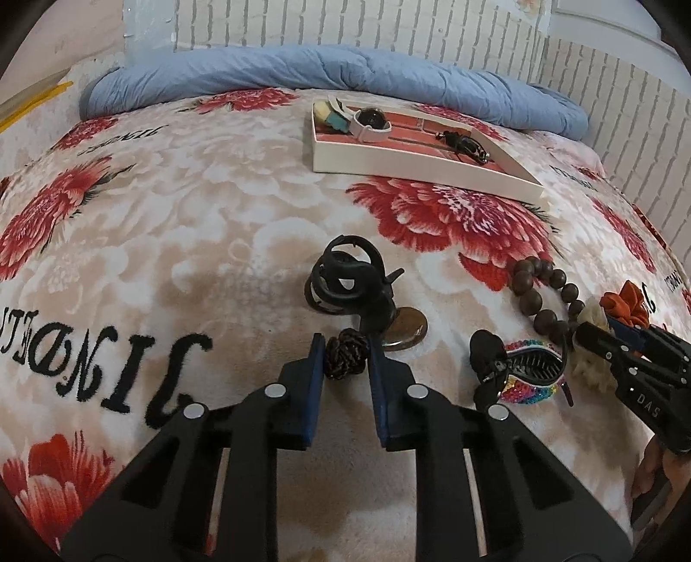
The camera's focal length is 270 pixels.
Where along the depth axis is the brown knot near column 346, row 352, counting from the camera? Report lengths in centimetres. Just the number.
11.6

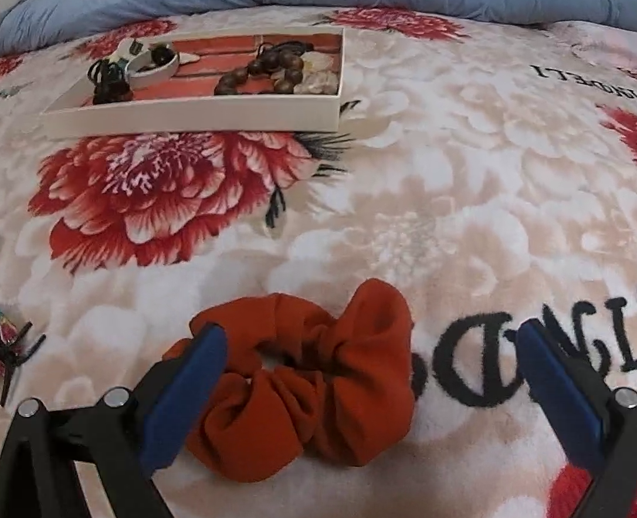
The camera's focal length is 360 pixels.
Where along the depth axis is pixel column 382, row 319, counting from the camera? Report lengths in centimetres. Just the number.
13.6

